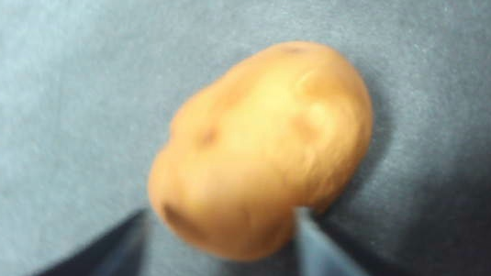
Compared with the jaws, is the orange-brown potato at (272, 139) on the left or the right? right
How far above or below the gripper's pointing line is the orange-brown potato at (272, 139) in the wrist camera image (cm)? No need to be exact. up by 3
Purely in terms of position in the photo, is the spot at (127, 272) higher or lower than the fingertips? lower
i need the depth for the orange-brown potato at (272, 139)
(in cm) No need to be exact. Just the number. 12
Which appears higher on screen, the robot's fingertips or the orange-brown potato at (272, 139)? the orange-brown potato at (272, 139)
